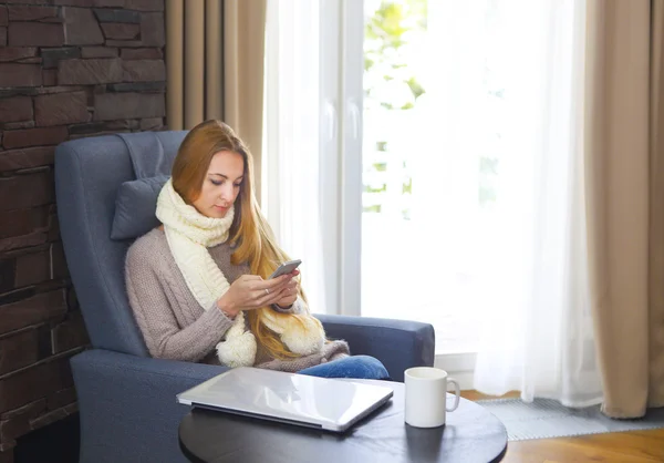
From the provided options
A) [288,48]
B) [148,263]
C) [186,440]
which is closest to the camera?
[186,440]

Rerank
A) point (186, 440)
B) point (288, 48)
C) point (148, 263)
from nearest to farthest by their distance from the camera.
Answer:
point (186, 440), point (148, 263), point (288, 48)

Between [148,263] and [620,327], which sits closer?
[148,263]

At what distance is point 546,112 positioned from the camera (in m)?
3.21

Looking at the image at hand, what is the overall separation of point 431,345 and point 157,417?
724 millimetres

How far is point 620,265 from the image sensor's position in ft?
10.5

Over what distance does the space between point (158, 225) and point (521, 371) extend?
65.1 inches

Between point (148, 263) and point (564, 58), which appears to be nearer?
point (148, 263)

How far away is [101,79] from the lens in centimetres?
240

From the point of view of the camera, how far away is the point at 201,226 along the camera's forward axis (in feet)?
6.91

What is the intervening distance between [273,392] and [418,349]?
695 millimetres

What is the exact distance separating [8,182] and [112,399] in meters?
0.53

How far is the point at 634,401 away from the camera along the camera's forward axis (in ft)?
10.6

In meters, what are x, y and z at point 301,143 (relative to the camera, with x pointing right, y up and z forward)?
(-0.10, 0.29, 3.12)

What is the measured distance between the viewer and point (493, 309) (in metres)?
3.33

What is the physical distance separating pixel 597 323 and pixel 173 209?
1.70 metres

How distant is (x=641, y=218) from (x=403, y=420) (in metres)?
1.84

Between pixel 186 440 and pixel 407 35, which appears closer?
pixel 186 440

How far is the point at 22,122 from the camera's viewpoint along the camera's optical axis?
2129 millimetres

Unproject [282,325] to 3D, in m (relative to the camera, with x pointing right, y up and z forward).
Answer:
(-0.11, -0.21, 2.15)

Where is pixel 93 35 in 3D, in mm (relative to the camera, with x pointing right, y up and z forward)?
(-591, 484, 2361)

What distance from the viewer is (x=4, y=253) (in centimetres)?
210

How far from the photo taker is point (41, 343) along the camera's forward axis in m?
2.23
